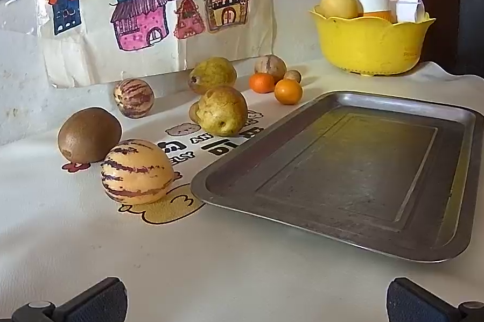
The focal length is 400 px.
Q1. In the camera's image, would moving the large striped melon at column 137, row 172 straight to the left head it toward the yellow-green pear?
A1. No.

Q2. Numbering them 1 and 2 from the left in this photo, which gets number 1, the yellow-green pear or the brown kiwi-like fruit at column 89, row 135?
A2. The brown kiwi-like fruit.

